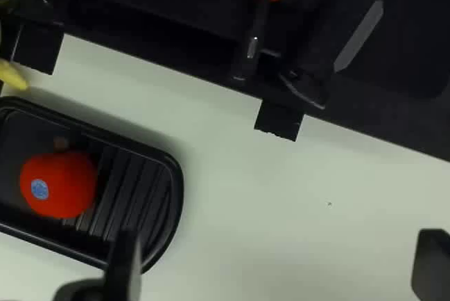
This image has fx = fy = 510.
Which would less easily pass through a narrow gap, the black tray @ column 139, row 192 or the red plush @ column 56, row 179? Answer: The black tray
To set a sponge in the same half of the image as the red plush, should the robot put it in the right or left half? Answer: Left
Which side, right or left, should the arm veer to deliberately nudge the red plush? Answer: Left
Would the black tray @ column 139, row 192 mostly fit inside a crop of the image's left half? Answer: Yes
Which way should the camera turn, left or right, for the black tray @ column 139, row 192 to leave the frame before whatever is at the centre of the current view does? Answer: Right
